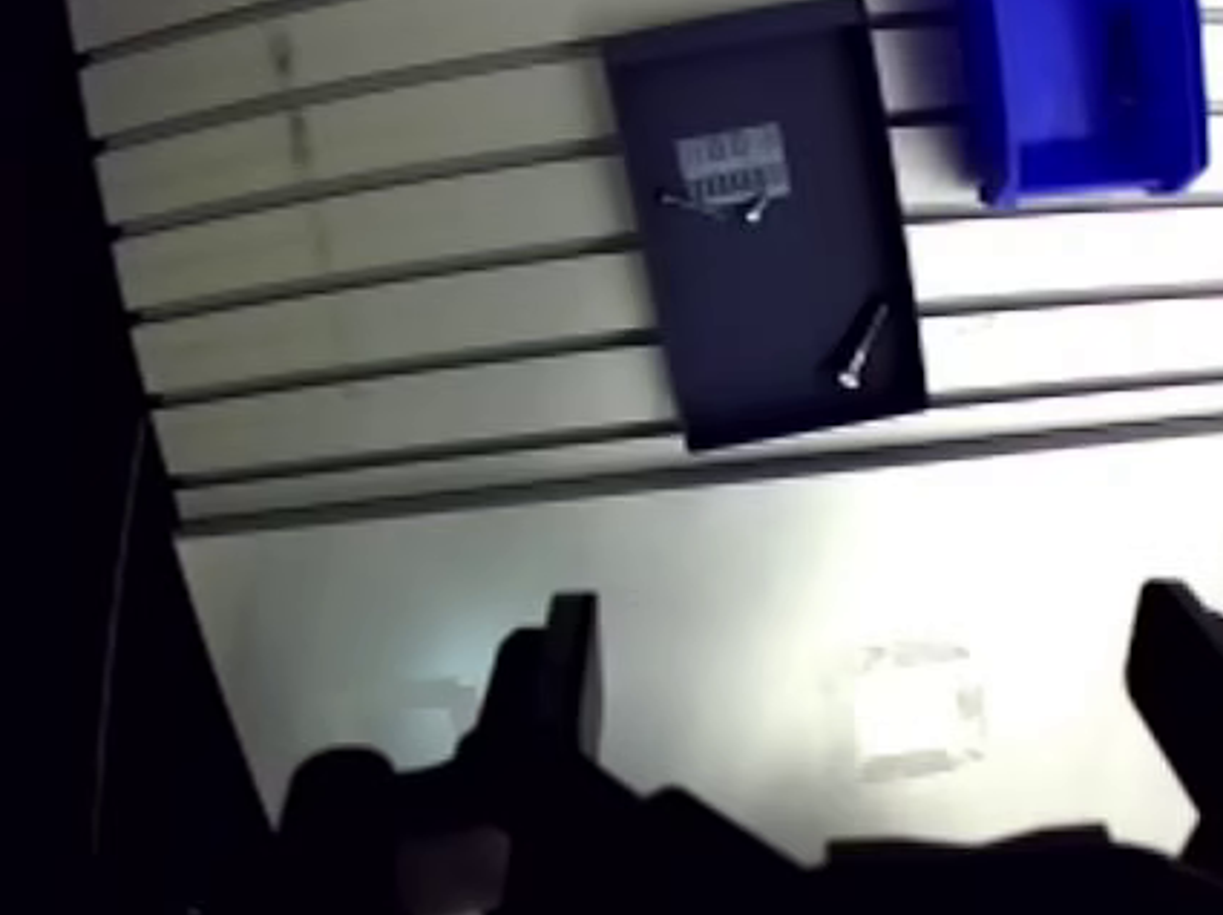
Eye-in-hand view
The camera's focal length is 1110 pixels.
(1) Tell me the distance from the viewpoint to the dark tray at (x=746, y=90).
Solution: ~20.1 inches.
(2) Hey, how wide's the dark tray at (x=746, y=90)?
Solution: ~5.0 inches.
